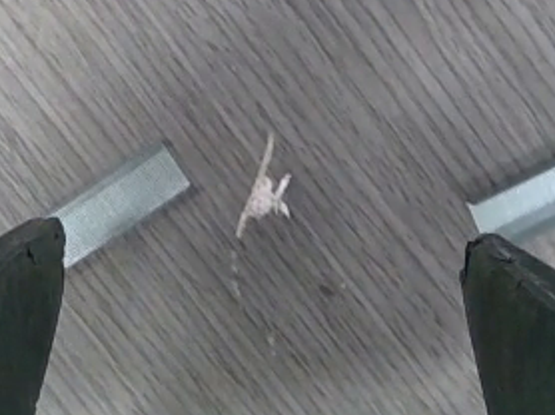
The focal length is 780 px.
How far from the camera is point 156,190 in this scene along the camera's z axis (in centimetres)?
17.3

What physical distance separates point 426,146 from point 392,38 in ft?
0.082

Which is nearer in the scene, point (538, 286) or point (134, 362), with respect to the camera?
point (538, 286)

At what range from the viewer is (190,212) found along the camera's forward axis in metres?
0.174

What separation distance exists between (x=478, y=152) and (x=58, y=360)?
0.104m

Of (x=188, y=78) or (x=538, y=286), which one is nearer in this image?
(x=538, y=286)

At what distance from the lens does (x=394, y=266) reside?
17.6 centimetres

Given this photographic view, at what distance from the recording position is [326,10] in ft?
0.554

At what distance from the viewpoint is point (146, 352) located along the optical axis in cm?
17.7

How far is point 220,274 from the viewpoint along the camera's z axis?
0.176m

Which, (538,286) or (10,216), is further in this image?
(10,216)

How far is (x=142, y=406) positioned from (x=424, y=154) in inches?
3.33

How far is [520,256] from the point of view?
0.429ft

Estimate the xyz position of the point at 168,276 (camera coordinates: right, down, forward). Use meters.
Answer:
(-0.024, 0.015, 0.175)

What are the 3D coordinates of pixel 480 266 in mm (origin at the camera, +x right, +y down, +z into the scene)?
(36, 10, 141)

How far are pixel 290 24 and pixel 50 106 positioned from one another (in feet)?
0.182

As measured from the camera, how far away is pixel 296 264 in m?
0.176

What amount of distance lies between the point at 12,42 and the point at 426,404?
12.2 centimetres

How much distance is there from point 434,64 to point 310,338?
6.7cm

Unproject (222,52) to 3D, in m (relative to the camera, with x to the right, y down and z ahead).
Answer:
(-0.012, -0.034, 0.169)

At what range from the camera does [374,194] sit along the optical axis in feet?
0.571
